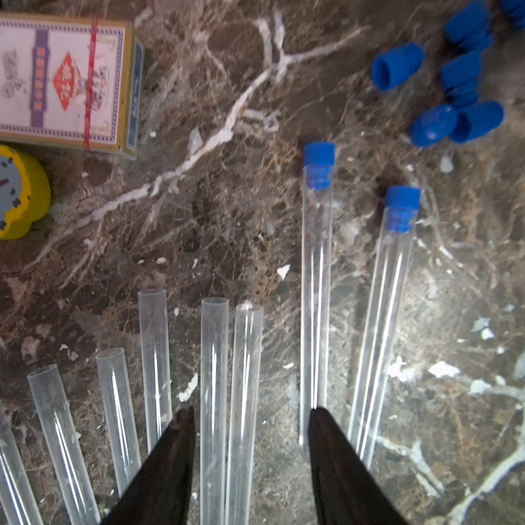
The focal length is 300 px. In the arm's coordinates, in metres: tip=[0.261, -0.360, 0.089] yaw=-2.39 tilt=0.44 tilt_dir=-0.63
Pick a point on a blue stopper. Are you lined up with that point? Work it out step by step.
Blue stopper: at (398, 62)
Where the gripper would land: (259, 344)
Error right in the picture: about 0.068 m
Error up in the picture: about 0.132 m
Picture right, in the arm's axes = (cos(yaw), sin(yaw)) = (cos(-2.39), sin(-2.39)) = (-0.731, -0.683)
Picture up, in the arm's axes = (-sin(yaw), cos(yaw)) = (0.683, -0.731)
Move = error right * picture right + error up * picture up = 0.068 * (-0.731, -0.683) + 0.132 * (0.683, -0.731) = (0.040, -0.143) m
Goal = tip + move = (0.261, -0.360) + (0.040, -0.143) = (0.301, -0.503) m
Length of the move = sqrt(0.040^2 + (-0.143)^2) = 0.148 m
Lined up (within 0.02 m)? 0.148 >= 0.02, so no
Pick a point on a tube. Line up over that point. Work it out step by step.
Tube: at (45, 381)
Where the gripper would land: (259, 344)
Error right in the picture: about -0.125 m
Error up in the picture: about -0.021 m
Picture right, in the arm's axes = (cos(yaw), sin(yaw)) = (cos(-2.39), sin(-2.39)) = (-0.731, -0.683)
Picture up, in the arm's axes = (-sin(yaw), cos(yaw)) = (0.683, -0.731)
Move = error right * picture right + error up * picture up = -0.125 * (-0.731, -0.683) + (-0.021) * (0.683, -0.731) = (0.077, 0.101) m
Goal = tip + move = (0.261, -0.360) + (0.077, 0.101) = (0.338, -0.259) m
Length of the move = sqrt(0.077^2 + 0.101^2) = 0.127 m
Lined up to begin with (within 0.02 m)? 0.127 >= 0.02, so no
